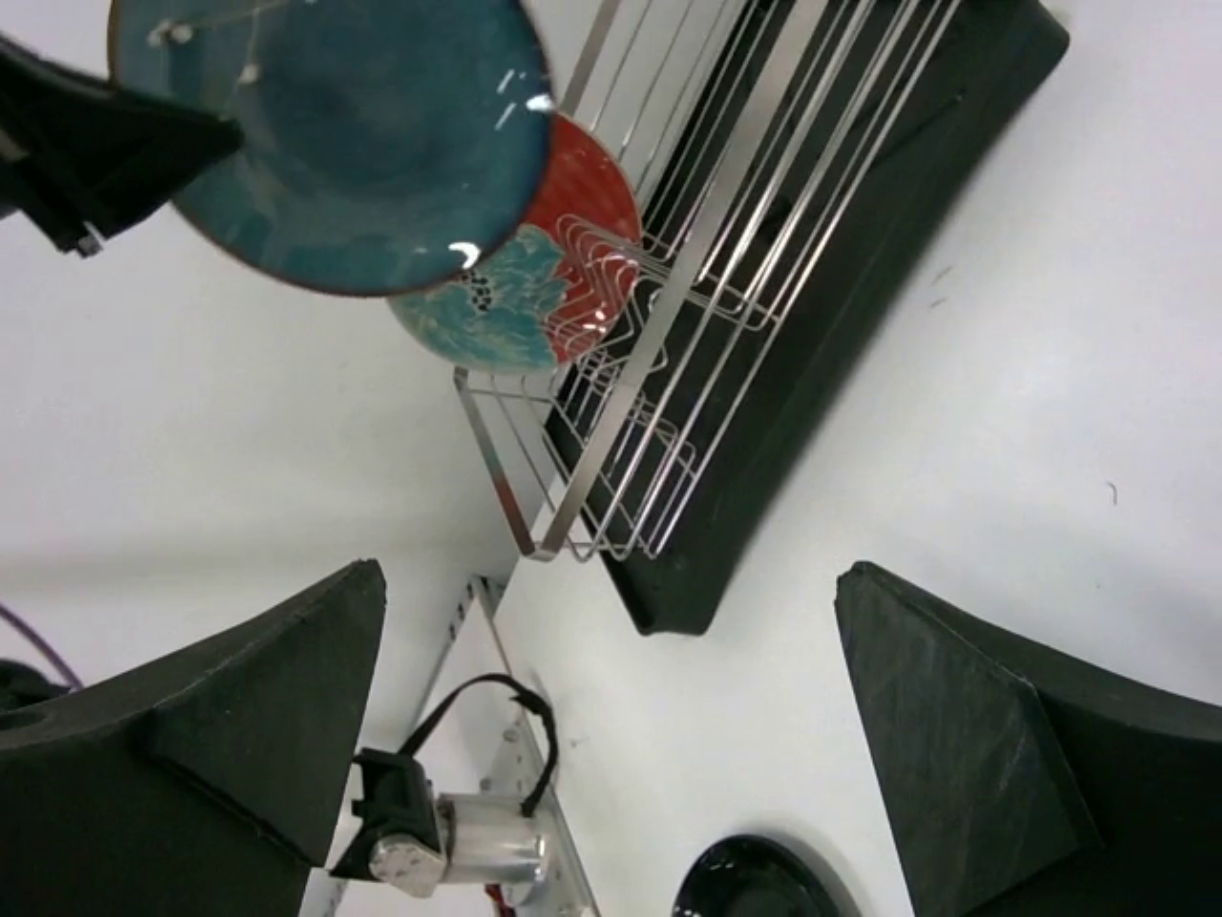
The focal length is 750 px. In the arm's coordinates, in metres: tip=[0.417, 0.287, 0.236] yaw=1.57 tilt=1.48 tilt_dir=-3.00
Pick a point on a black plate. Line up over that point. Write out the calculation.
Black plate: at (745, 877)
Spot straight below the gripper: (1192, 721)
Error right in the image ≈ -0.235 m
Error up in the image ≈ -0.037 m
Image right, in the arm's axes = (cos(yaw), sin(yaw)) = (cos(1.57), sin(1.57)) = (0.001, 1.000)
Image up, in the arm's axes = (-sin(yaw), cos(yaw)) = (-1.000, 0.001)
Move = error right * image right + error up * image up = -0.235 * (0.001, 1.000) + (-0.037) * (-1.000, 0.001) = (0.037, -0.235) m
Goal = tip + move = (0.417, 0.287) + (0.037, -0.235) = (0.454, 0.052) m
Distance to move = sqrt(0.037^2 + (-0.235)^2) = 0.238 m
Lined up already (within 0.02 m)? 0.238 >= 0.02, so no
